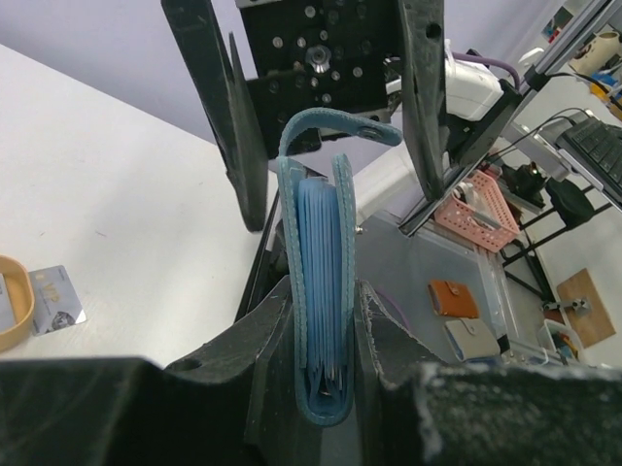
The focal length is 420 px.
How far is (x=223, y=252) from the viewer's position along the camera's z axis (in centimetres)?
67.4

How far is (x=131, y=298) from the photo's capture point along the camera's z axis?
561 mm

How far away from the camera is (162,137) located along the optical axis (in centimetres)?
78.7

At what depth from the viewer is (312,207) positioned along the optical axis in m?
0.113

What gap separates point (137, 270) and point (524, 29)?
764mm

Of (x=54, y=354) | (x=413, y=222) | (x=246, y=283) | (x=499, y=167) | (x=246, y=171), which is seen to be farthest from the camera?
(x=499, y=167)

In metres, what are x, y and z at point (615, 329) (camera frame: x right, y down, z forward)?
(1.626, 0.516, 2.100)

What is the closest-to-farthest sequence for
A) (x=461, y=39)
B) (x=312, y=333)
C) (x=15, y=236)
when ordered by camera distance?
1. (x=312, y=333)
2. (x=15, y=236)
3. (x=461, y=39)

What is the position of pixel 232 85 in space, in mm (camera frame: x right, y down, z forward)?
(-37, -71, 207)

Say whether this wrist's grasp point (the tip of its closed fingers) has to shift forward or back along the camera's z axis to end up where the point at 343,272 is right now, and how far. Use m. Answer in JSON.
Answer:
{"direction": "back", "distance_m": 0.037}

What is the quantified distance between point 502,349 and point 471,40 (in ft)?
1.963

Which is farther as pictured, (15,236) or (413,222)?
(413,222)

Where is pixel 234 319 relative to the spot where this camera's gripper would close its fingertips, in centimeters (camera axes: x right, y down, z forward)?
(-11.4, 10.5, 45.6)

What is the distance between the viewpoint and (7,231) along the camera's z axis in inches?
21.62

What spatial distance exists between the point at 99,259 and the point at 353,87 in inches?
18.58

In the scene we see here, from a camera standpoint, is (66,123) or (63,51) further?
(63,51)

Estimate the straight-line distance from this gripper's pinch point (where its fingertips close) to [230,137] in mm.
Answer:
92

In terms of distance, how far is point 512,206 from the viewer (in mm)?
1401

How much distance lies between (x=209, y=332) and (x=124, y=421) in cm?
56.9

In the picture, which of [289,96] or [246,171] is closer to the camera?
[246,171]

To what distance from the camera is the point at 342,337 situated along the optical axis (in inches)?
3.50

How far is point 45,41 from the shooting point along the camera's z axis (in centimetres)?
78.0

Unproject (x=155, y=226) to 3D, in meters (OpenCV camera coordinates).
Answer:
(-0.230, -0.009, 0.650)

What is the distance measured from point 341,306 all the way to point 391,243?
0.787 metres

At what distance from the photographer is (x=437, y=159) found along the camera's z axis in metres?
0.187

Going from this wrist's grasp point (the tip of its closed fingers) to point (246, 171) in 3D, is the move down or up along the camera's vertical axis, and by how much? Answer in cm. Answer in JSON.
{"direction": "up", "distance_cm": 4.7}

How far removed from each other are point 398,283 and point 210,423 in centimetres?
79.5
